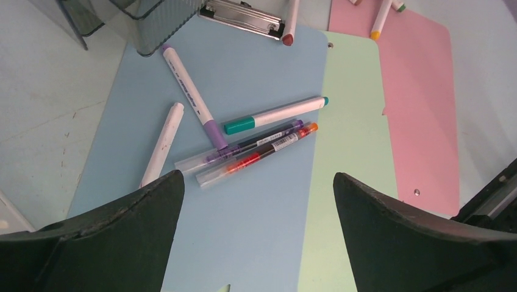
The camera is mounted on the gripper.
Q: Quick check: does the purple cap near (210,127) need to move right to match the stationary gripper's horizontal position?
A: yep
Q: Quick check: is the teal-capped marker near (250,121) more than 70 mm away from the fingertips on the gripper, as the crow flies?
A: yep
